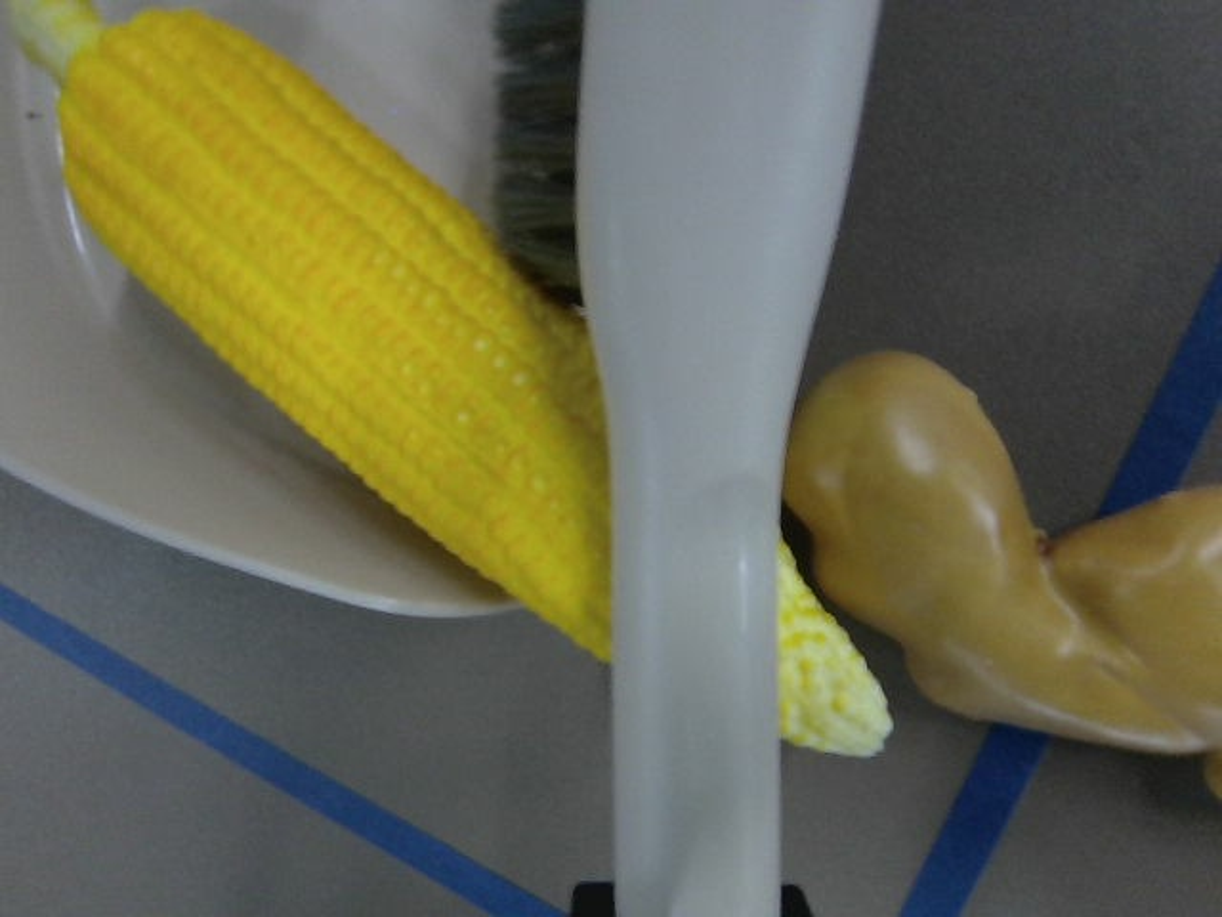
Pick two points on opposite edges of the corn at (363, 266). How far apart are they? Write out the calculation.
Physical size ≈ 4.8 cm
Edges: (258, 387), (434, 185)
Size in the image = sqrt((434 - 258)^2 + (387 - 185)^2) = 268 px
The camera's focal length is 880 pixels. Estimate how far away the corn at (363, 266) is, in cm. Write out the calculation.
Depth = focal length * physical size / size in the image = 880 * 4.8 / 268 = 15.8 cm
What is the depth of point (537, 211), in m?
0.140
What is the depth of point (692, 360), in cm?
10.7
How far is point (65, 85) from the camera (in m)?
0.166
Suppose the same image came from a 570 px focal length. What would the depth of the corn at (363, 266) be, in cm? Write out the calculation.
Depth = focal length * physical size / size in the image = 570 * 4.8 / 268 = 10.2 cm
